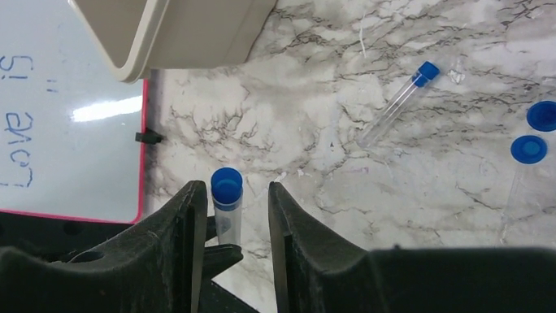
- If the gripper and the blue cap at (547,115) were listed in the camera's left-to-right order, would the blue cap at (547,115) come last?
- yes
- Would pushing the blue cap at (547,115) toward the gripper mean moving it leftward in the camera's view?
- yes
